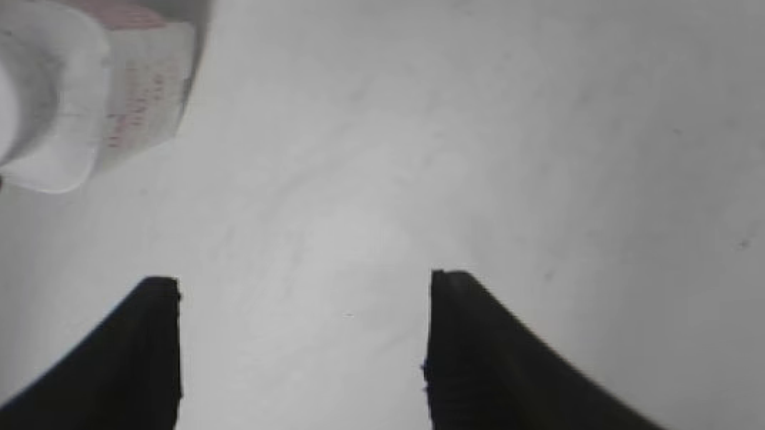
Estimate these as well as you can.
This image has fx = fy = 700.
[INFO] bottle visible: yes
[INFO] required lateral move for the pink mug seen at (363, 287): can't see any pink mug
